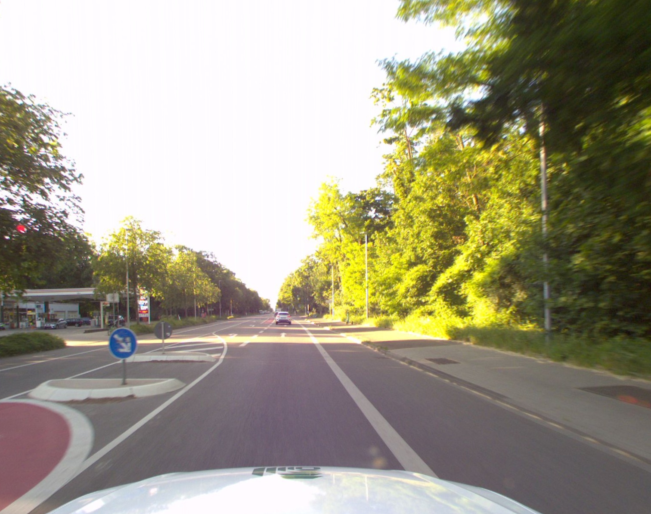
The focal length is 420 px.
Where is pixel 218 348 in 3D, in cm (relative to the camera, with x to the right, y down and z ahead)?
(-453, 378, 1688)

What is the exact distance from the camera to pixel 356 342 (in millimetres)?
19937

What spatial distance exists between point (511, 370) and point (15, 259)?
16.8m

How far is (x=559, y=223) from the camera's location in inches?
428

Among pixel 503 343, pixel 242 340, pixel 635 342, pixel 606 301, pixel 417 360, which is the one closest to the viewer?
pixel 635 342

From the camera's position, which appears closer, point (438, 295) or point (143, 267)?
point (438, 295)

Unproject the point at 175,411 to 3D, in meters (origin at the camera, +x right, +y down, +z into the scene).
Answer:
(-2.33, 2.35, 6.01)

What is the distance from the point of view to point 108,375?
9433 millimetres

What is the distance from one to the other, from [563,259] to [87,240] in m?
18.3

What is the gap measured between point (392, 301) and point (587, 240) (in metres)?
23.4

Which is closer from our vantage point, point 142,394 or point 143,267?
point 142,394

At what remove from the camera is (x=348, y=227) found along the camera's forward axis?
5278 centimetres

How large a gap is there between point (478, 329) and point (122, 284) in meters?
28.3

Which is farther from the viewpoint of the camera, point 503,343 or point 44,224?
point 44,224

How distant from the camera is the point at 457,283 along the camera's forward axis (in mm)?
22262

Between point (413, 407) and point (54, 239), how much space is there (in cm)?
1604

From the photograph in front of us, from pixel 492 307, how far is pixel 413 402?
1189cm

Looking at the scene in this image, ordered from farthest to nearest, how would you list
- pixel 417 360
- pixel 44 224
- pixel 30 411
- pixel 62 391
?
pixel 44 224 > pixel 417 360 > pixel 62 391 > pixel 30 411

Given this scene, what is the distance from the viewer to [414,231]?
3142 centimetres

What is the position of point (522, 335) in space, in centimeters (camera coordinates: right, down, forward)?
(584, 237, 1303)

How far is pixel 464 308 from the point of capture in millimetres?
21862

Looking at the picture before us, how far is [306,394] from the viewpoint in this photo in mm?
7424

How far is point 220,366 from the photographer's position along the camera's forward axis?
11.2m
